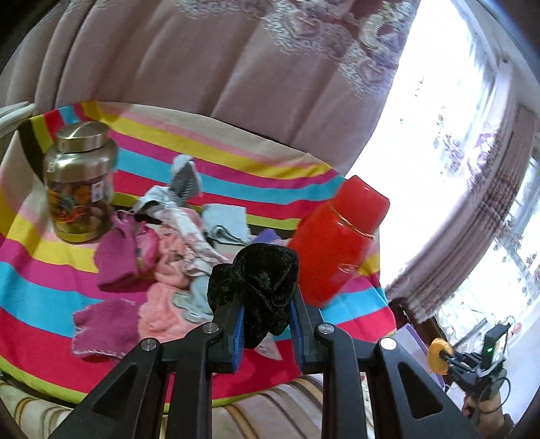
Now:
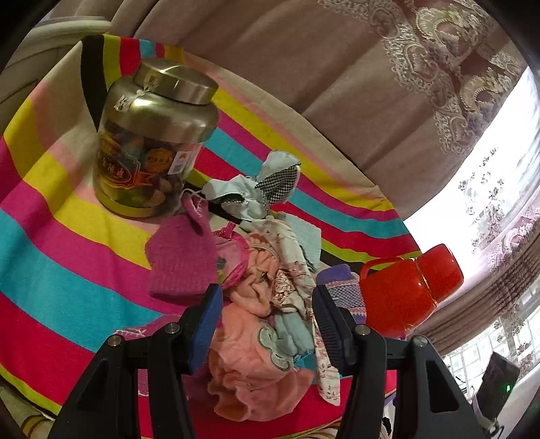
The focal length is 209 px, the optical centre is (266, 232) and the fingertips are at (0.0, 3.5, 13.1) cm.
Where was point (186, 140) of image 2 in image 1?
[98, 174]
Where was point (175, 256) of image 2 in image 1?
[109, 258]
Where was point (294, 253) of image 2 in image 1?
[186, 227]
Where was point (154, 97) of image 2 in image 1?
[69, 155]
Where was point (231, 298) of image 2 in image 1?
[156, 278]
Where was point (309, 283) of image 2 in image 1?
[204, 247]
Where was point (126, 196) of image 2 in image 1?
[75, 228]
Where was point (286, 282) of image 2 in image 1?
[190, 253]
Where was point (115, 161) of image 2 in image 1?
[59, 205]
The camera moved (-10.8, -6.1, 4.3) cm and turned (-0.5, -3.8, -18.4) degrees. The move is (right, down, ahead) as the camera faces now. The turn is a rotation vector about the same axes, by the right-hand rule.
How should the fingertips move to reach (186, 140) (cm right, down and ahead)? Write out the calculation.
Same point in image 1: (98, 174)
Lens distortion: too large to triangulate
Depth by eye ≈ 17.7 cm
Right of the camera ≈ -7.8 cm
Down from the camera ≈ -8.9 cm
From the fingertips = (right, down, depth) − fingertips = (-7.8, -8.9, 17.7) − (0.0, 3.5, 13.1) = (-7.8, -12.4, 4.6) cm
Would the fingertips close on that exact spot? no
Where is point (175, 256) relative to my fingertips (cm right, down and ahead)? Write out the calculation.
Same point in image 1: (109, 258)
Lens distortion: too large to triangulate
Depth by eye ≈ 20.0 cm
Right of the camera ≈ -9.5 cm
Down from the camera ≈ 2.6 cm
From the fingertips = (right, down, depth) − fingertips = (-9.5, 2.6, 20.0) − (0.0, 3.5, 13.1) = (-9.5, -0.9, 6.9) cm
Would the fingertips close on that exact spot? no
